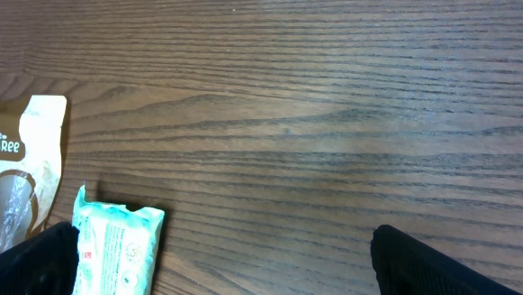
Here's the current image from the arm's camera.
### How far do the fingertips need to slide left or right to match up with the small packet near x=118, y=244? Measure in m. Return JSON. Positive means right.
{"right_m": -0.080}

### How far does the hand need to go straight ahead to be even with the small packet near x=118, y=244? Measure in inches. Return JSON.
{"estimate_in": 3.1}

